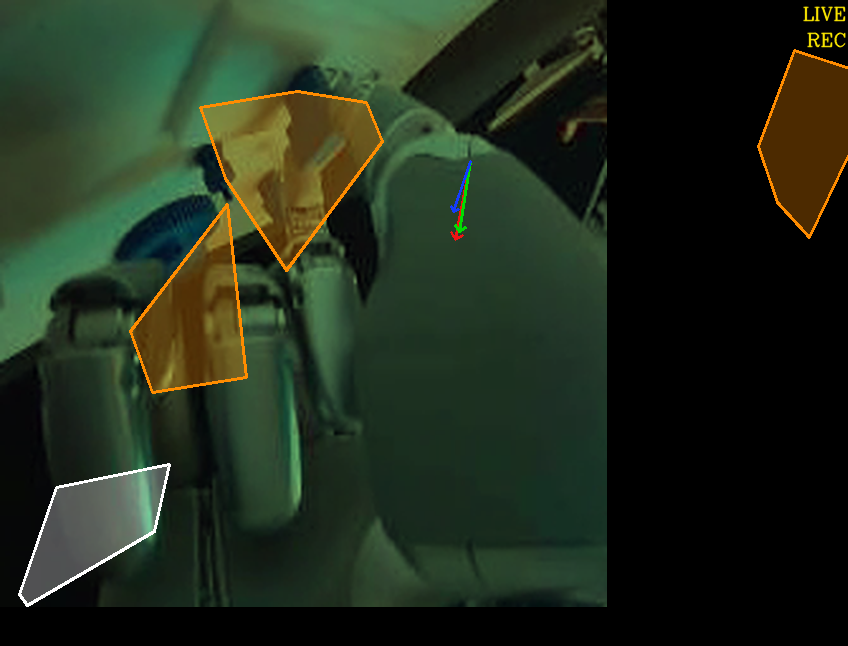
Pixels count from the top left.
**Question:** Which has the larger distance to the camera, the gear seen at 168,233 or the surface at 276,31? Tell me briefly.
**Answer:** Farther: the gear seen at 168,233

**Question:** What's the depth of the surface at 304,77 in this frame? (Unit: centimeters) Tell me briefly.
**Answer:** That's 11.6 cm.

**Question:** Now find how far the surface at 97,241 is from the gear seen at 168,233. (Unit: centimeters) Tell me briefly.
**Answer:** My estimate is 3.6 cm.

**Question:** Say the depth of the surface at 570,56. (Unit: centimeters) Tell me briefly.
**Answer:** 94.1 cm from the camera.

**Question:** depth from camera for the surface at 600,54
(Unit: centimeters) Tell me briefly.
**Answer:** 87.9 cm.

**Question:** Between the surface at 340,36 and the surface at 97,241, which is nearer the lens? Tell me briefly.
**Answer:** The surface at 340,36, it seems.

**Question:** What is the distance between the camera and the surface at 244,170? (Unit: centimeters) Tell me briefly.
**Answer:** It's roughly 19.0 cm from the lens.

